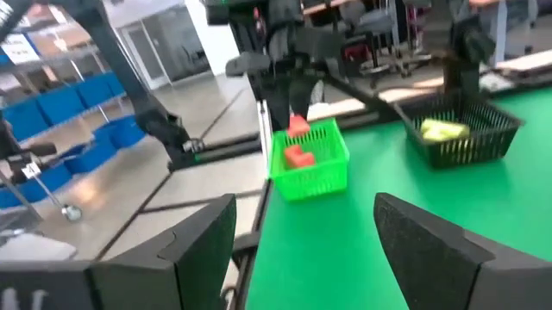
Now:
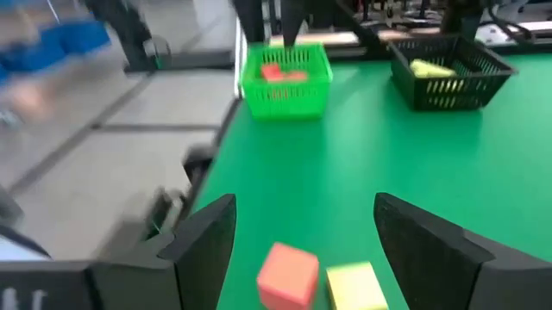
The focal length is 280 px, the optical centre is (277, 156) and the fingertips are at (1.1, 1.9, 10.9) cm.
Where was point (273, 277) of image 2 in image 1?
out of view
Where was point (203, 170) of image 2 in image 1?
[250, 256]
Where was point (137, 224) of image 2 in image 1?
out of view
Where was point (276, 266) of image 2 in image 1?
out of view
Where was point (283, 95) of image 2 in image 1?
[308, 178]
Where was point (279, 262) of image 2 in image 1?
out of view
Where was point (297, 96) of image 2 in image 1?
[320, 177]
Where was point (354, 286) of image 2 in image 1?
out of view
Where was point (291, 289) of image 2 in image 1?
out of view
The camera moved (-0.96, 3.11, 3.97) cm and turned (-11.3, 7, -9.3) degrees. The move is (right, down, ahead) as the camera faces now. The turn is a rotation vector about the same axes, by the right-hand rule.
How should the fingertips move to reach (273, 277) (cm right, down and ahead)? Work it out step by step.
Match in image 1: out of view, so can't triangulate
Depth ~ 17.1 cm
Right of the camera = (x - centre x) * depth / focal length = (273 - 277) * 17.1 / 280 = -0.2 cm
Down from the camera = (y - centre y) * depth / focal length = (277 - 156) * 17.1 / 280 = 7.4 cm
Offset = (right, down, depth) - fingertips = (-0.2, 7.4, 17.1) - (1.1, 1.9, 10.9) = (-1.3, 5.5, 6.2) cm
Would closing now pinch that exact spot? no
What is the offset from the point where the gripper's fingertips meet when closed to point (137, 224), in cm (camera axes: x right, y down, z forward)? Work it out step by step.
Match in image 1: out of view, so can't triangulate
Depth ~ 18.8 cm
Right of the camera = (x - centre x) * depth / focal length = (137 - 277) * 18.8 / 280 = -9.4 cm
Down from the camera = (y - centre y) * depth / focal length = (224 - 156) * 18.8 / 280 = 4.6 cm
Offset = (right, down, depth) - fingertips = (-9.4, 4.6, 18.8) - (1.1, 1.9, 10.9) = (-10.5, 2.7, 7.9) cm
Would closing now pinch that exact spot? no
